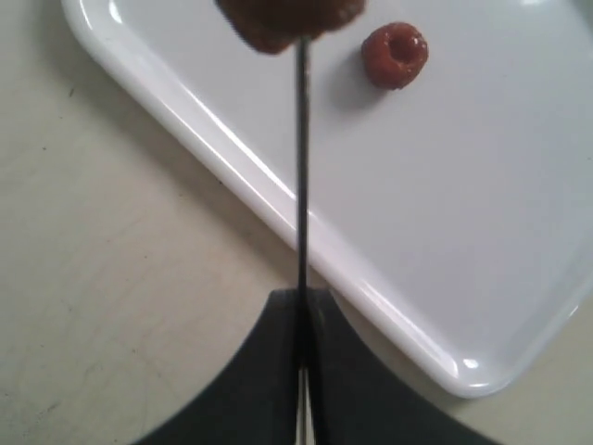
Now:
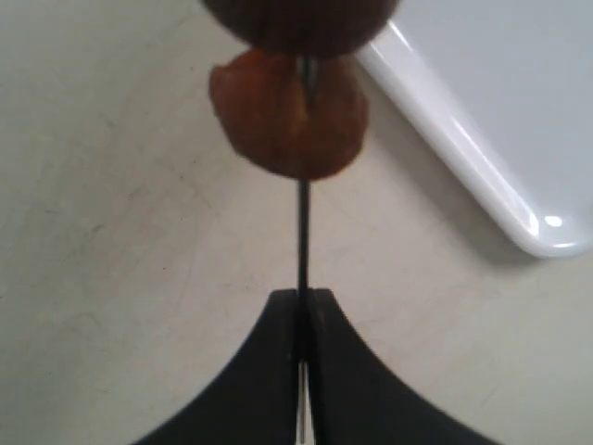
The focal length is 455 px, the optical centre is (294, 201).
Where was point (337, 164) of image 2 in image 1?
moved
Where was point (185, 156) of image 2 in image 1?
[137, 331]
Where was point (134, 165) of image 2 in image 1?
[90, 343]
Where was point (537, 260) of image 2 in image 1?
[463, 400]
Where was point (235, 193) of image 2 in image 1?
[183, 360]
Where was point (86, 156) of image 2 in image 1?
[47, 339]
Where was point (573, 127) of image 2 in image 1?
[470, 280]
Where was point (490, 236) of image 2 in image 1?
[418, 381]
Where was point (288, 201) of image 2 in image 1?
hidden
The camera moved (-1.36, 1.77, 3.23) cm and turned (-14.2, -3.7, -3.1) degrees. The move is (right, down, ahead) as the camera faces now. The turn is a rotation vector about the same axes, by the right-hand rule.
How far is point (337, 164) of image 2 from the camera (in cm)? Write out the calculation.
In image 1: it moved, so can't triangulate
Depth: about 9.3 cm
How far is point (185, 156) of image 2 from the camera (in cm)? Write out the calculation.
In image 1: (137, 331)
Lens distortion: small
Corrected for the turn = (137, 331) rotated by (14.2, 3.7, 3.1) degrees = (171, 206)
Disparity in y = 206 - 156 = 50 px
Pixels from centre = 206 - 201 = 5 px
Depth = (focal length * move down - pixels from centre * move ahead) / disparity = (455 * 1.77 - 5 * 3.23) / 50 = (805.35 - 16.15) / 50 = 789.2 / 50 = 15.8 cm
